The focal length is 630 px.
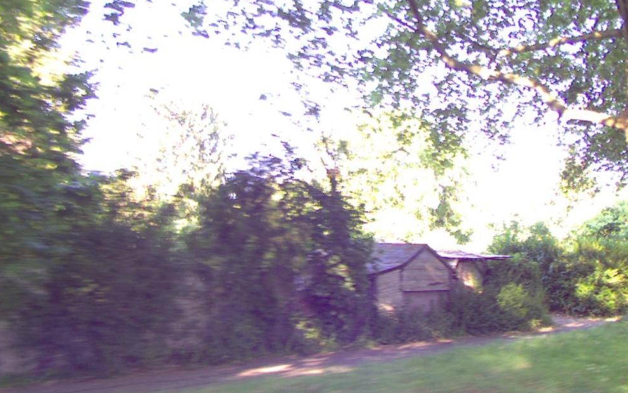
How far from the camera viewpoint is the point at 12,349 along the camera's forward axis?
32.0 ft

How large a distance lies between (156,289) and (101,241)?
1271 mm

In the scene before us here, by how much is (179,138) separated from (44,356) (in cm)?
5982

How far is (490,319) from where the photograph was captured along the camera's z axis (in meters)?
17.4

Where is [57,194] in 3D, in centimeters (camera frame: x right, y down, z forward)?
(-455, -3, 1121)

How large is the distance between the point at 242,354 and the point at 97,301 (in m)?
2.82

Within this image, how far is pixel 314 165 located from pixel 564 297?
42.2 ft

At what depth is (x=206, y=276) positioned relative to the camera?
40.5 feet

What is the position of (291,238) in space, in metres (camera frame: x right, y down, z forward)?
(-0.49, 0.86, 13.35)

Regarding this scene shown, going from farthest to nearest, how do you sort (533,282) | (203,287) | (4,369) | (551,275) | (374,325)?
(551,275), (533,282), (374,325), (203,287), (4,369)

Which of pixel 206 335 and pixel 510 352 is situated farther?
pixel 206 335

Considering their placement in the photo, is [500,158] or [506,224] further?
[506,224]

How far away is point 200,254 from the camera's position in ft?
36.1

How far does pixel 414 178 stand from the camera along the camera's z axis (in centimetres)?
5755

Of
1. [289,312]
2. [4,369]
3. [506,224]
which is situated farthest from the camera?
[506,224]

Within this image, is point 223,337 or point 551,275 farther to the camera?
point 551,275

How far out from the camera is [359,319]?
49.8 ft

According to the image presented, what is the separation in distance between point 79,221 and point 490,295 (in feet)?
38.2

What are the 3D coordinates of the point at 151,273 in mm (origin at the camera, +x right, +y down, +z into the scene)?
(-2696, 1232, 10408)

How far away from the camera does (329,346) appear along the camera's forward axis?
13.5 m

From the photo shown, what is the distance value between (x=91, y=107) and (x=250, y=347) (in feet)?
17.5

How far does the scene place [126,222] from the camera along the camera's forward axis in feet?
34.6

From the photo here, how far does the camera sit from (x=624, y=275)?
75.4 ft
